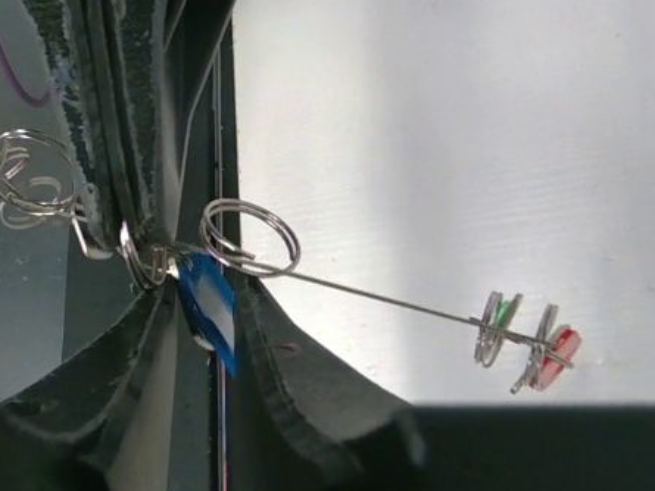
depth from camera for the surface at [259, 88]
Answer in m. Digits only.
0.454
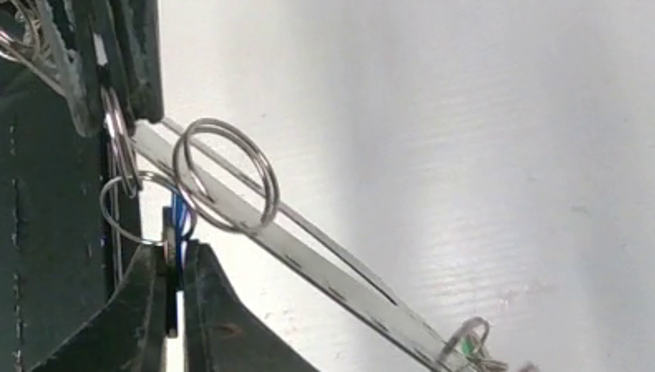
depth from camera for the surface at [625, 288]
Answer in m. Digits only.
0.356
